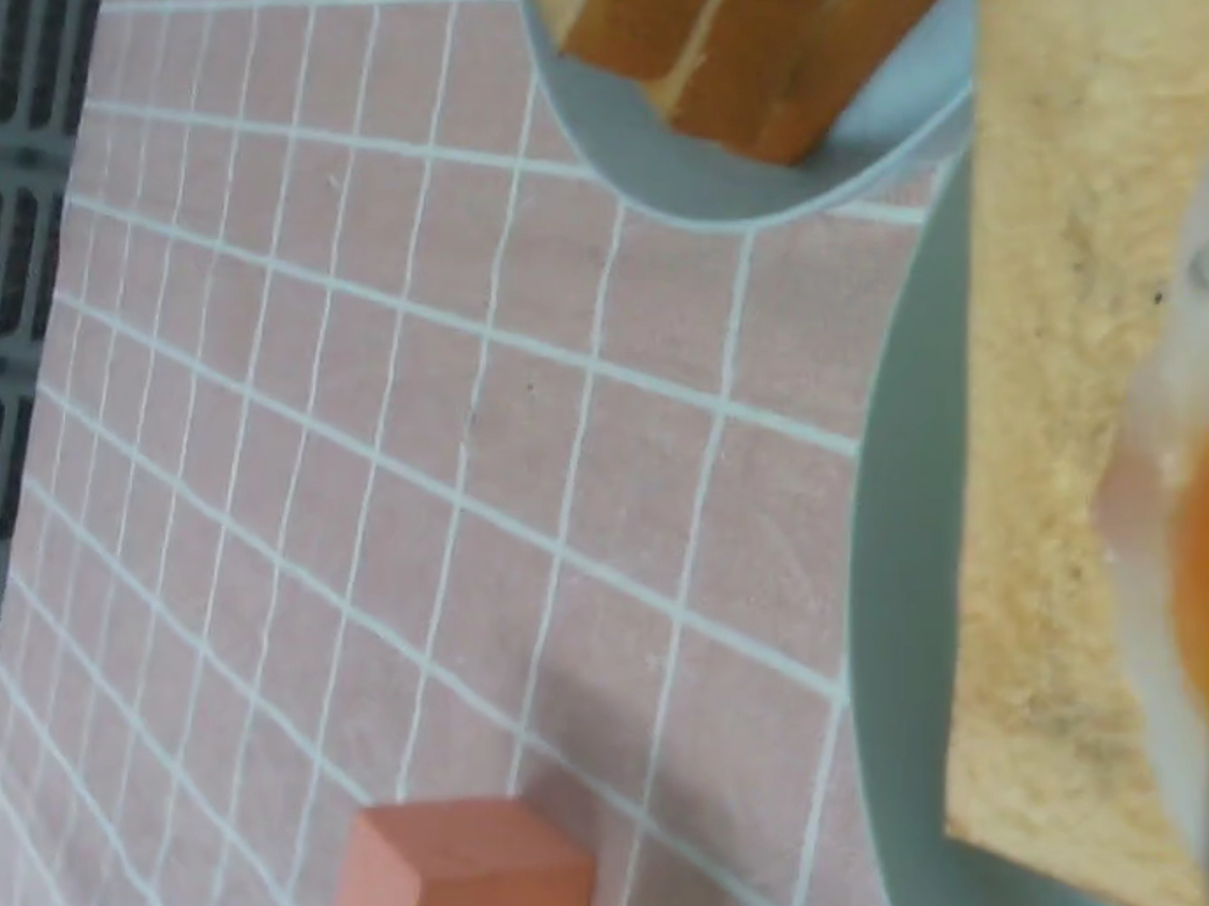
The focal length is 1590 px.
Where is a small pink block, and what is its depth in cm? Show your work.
Position in the image: (465, 875)
Edges: (338, 891), (592, 891)
Span in the image = 592 - 338 = 254 px
Physical span: about 4.7 cm
Distance from the camera = focal length * physical span / span in the image = 1590 * 4.7 / 254 = 29.4 cm
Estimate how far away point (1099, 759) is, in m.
0.184
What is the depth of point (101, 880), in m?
0.520
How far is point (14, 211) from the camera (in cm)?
88.9
